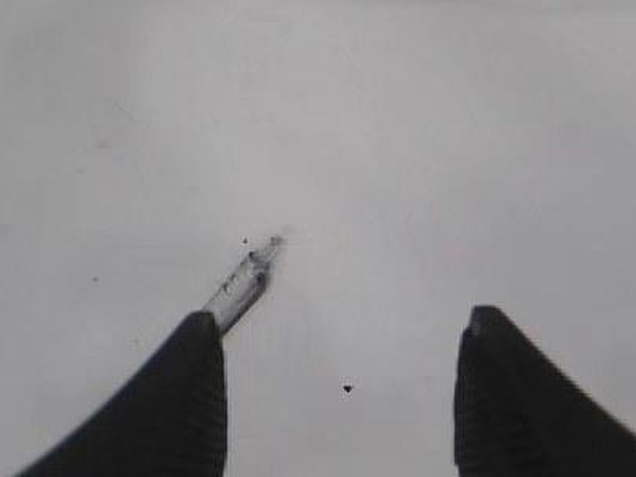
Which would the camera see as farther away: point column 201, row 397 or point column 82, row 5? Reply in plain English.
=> Of the two, point column 201, row 397 and point column 82, row 5, the farther is point column 82, row 5.
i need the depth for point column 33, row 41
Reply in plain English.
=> From the lens, point column 33, row 41 is about 0.358m away.
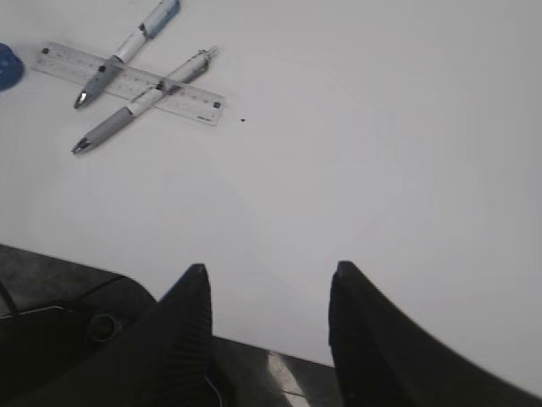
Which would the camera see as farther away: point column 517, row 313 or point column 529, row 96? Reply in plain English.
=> Of the two, point column 517, row 313 and point column 529, row 96, the farther is point column 529, row 96.
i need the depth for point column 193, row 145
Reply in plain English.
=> From the lens, point column 193, row 145 is about 0.341m away.
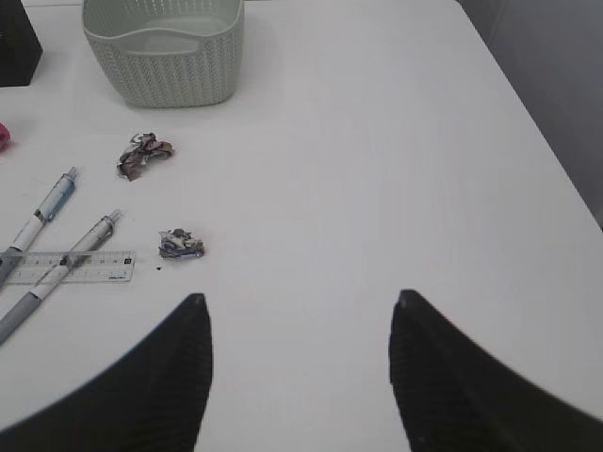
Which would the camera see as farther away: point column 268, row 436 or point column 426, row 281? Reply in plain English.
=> Of the two, point column 268, row 436 and point column 426, row 281, the farther is point column 426, row 281.
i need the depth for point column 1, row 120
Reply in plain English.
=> From the lens, point column 1, row 120 is about 0.484m away.
